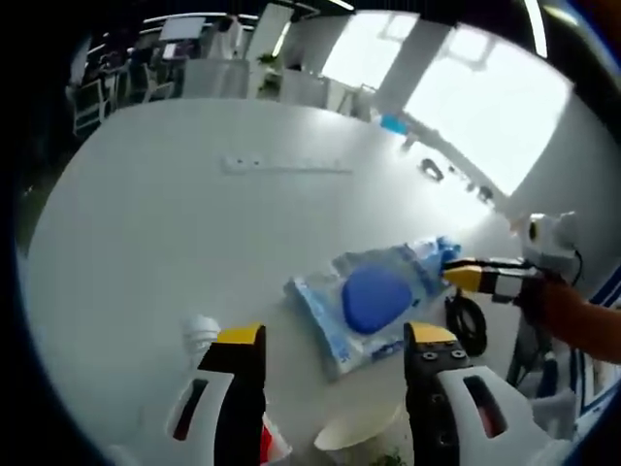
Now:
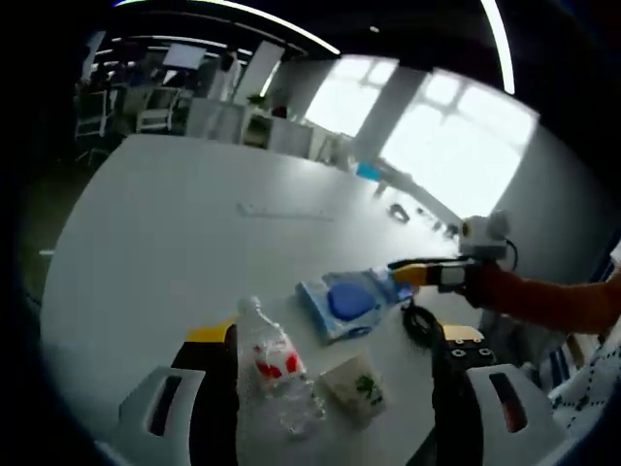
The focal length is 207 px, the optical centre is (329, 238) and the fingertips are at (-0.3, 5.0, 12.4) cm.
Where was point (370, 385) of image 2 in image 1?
[395, 463]
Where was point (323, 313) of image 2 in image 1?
[331, 328]
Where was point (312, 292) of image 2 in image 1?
[316, 293]
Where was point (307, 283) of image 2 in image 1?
[307, 278]
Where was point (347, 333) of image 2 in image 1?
[370, 358]
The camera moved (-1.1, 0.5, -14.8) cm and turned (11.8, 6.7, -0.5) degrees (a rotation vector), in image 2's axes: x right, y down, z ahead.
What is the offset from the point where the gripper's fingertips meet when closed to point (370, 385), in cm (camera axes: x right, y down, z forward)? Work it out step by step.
Match in image 1: (395, 463)
Lens distortion: too large to triangulate
Estimated depth ≈ 19.1 cm
Right of the camera ≈ 4.8 cm
Down from the camera ≈ 17.0 cm
Offset = (right, down, depth) - fingertips = (4.8, 17.0, 19.1) - (-0.3, 5.0, 12.4) = (5.1, 12.0, 6.7) cm
Is that point where the fingertips would close? no
